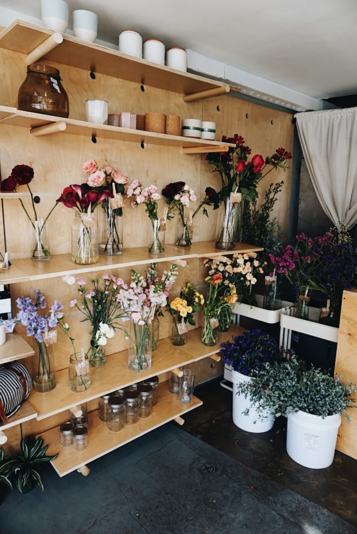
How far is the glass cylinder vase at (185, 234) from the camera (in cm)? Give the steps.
Opposite edges: (186, 217), (184, 247)
Actual size ~ 19.3 cm
Size in pixels = sqrt((186 - 184)**2 + (247 - 217)**2) = 30 px
Focal length ~ 370 px
Depth = focal length * actual size / size in pixels = 370 * 19.3 / 30 = 238.0 cm
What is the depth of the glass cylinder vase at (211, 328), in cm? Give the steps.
Opposite edges: (210, 315), (208, 346)
Actual size ~ 21.6 cm
Size in pixels = sqrt((210 - 208)**2 + (346 - 315)**2) = 31 px
Depth = focal length * actual size / size in pixels = 370 * 21.6 / 31 = 257.8 cm
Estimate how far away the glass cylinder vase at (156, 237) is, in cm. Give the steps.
Opposite edges: (160, 218), (155, 254)
Actual size ~ 21.1 cm
Size in pixels = sqrt((160 - 155)**2 + (254 - 218)**2) = 36 px
Depth = focal length * actual size / size in pixels = 370 * 21.1 / 36 = 216.9 cm
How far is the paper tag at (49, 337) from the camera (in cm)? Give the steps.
Opposite edges: (50, 330), (50, 345)
Actual size ~ 7.4 cm
Size in pixels = 345 - 330 = 15 px
Depth = focal length * actual size / size in pixels = 370 * 7.4 / 15 = 182.5 cm
